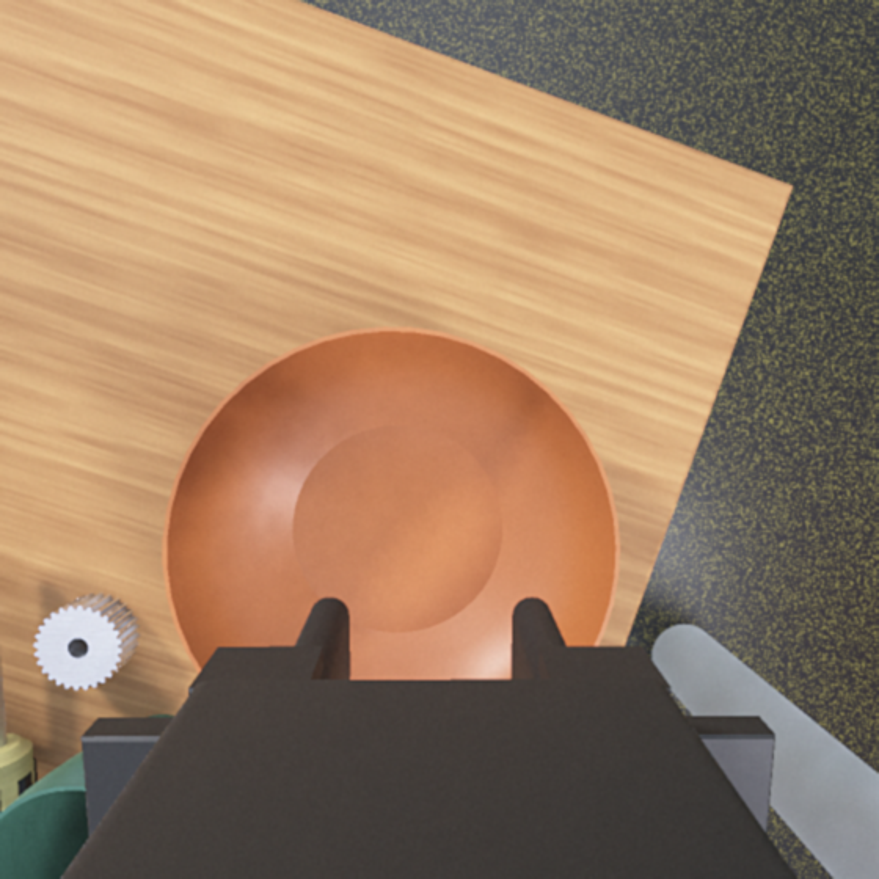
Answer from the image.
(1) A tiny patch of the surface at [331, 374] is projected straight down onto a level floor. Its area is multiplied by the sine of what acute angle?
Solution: Approx. 41°.
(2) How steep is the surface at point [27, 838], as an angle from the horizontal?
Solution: Approx. 82°.
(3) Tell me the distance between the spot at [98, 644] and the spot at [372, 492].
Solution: Approx. 4 inches.
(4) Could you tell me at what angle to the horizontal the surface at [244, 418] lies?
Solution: Approx. 63°.
